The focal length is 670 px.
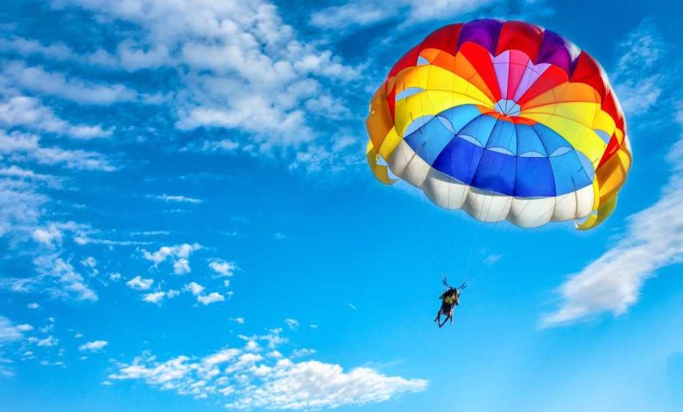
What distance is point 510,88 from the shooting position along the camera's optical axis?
911 inches

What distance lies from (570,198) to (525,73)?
14.9 feet

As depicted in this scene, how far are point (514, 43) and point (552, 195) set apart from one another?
17.5 feet

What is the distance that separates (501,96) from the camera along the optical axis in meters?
23.3

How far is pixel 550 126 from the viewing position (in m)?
23.0

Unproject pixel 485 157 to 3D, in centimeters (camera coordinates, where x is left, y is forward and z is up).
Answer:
(-501, 2341, 169)

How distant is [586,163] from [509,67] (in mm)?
4146

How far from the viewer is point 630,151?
2241 cm

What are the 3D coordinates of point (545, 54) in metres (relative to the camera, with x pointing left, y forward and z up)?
(-6.60, 21.80, 4.89)

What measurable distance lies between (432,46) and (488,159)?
170 inches

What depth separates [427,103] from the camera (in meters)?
23.2

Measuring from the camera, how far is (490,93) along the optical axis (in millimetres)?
23172

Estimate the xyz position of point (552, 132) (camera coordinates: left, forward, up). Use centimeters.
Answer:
(-722, 2297, 250)

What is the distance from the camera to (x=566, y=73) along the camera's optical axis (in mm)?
21766

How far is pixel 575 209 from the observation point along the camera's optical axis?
915 inches

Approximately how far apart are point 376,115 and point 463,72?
11.0 ft

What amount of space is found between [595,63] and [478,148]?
466 cm

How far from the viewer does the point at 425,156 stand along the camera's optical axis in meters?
23.5
